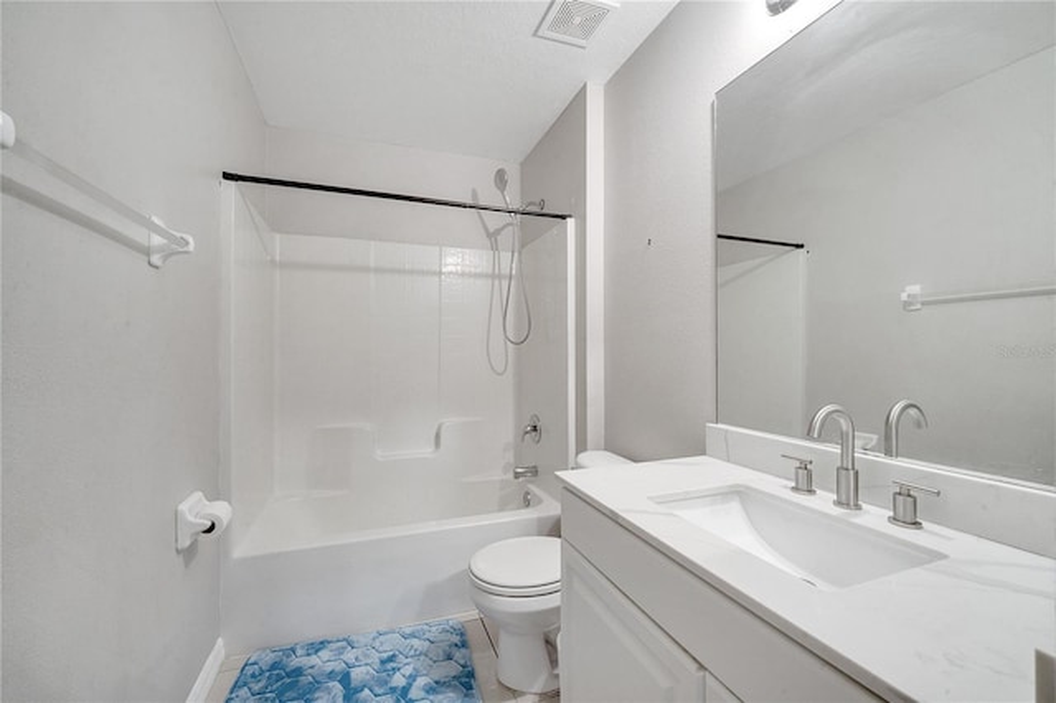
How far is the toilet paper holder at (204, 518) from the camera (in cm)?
119.1
